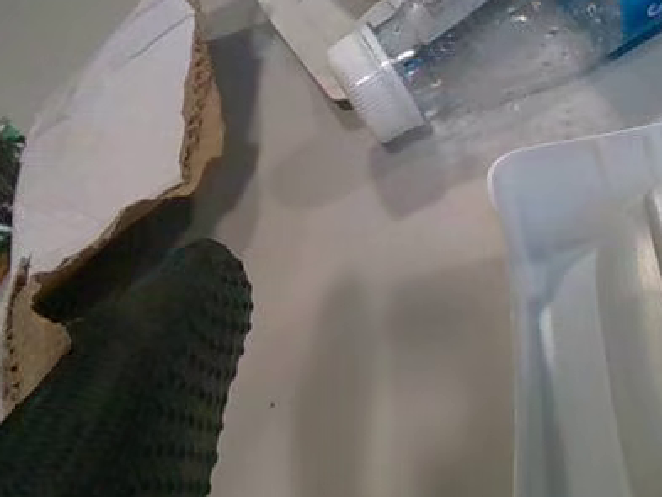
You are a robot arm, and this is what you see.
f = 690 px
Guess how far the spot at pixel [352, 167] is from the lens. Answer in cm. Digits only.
20.5
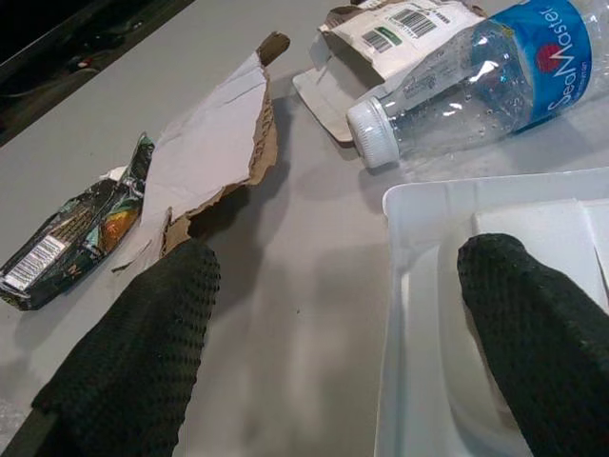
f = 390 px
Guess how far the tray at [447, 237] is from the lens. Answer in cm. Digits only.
12.5
